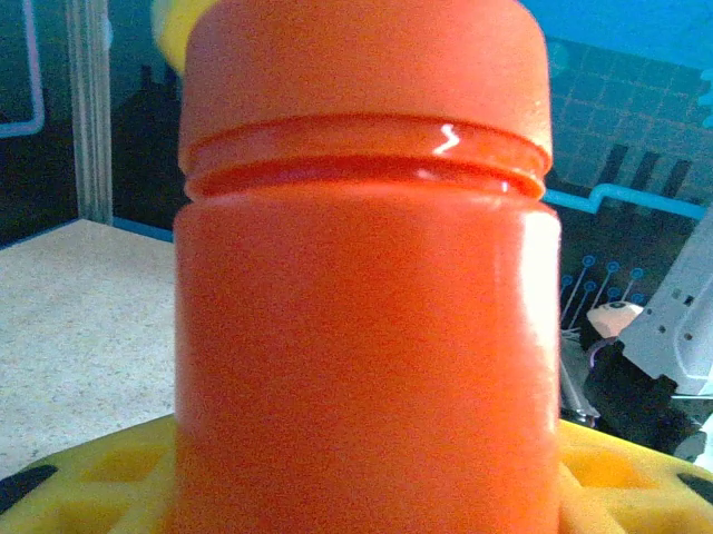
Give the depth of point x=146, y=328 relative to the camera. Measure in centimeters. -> 49.8 cm
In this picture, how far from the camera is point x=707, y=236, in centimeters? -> 31.9 cm
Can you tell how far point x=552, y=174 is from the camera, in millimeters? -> 616 mm
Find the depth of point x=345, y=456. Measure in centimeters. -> 4.5 cm
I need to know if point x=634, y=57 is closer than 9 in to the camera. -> No
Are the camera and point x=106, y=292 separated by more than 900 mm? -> No
